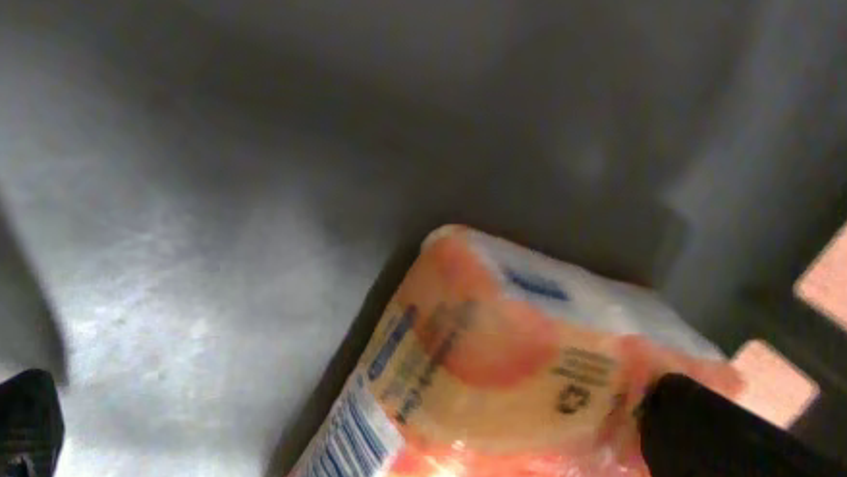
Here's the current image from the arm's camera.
Imagine showing someone this image flipped left-to-right; which object would they see farther right, the small orange packet at (479, 437) or the barcode at (346, 464)?
The barcode
To help a person at the camera spot the barcode at (346, 464), should I tell them it's right or left of the small orange packet at (479, 437)?
Left
